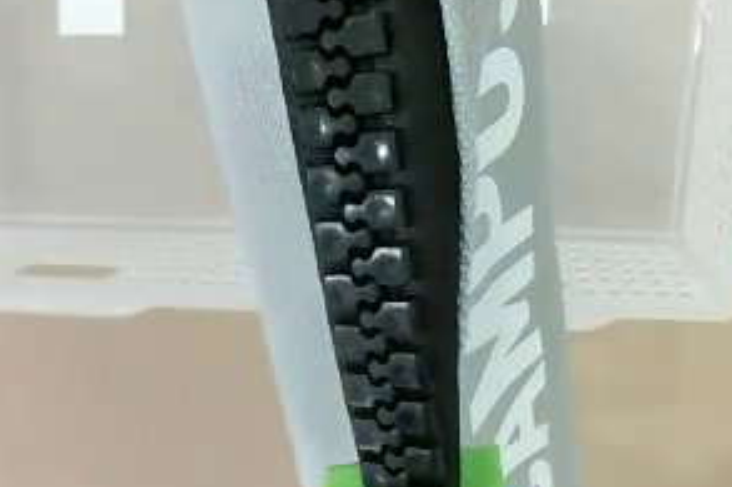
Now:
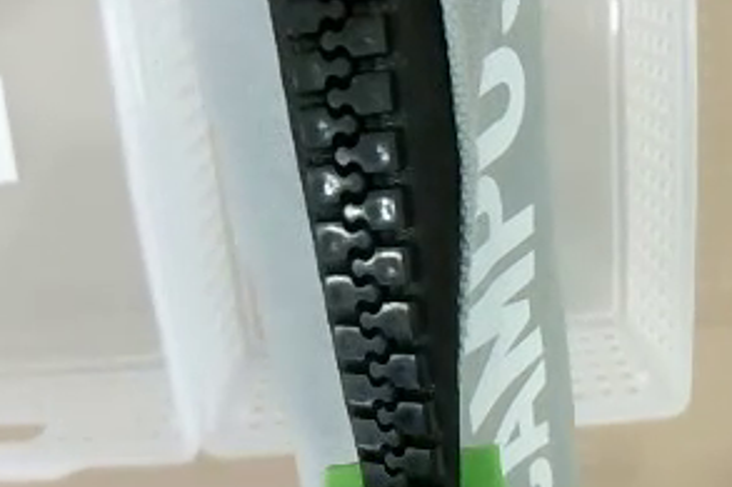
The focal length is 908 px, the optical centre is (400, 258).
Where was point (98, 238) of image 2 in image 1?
[194, 98]
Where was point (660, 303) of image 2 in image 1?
[722, 216]
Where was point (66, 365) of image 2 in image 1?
[138, 223]
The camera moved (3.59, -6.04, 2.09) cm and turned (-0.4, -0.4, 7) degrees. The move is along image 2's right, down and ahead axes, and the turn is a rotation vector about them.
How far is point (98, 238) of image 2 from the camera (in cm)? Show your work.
Match in image 1: (194, 98)
Lens distortion: too large to triangulate
Estimated depth ≈ 42.2 cm
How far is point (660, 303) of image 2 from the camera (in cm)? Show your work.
Match in image 1: (722, 216)
Lens distortion: too large to triangulate
Estimated depth ≈ 38.5 cm
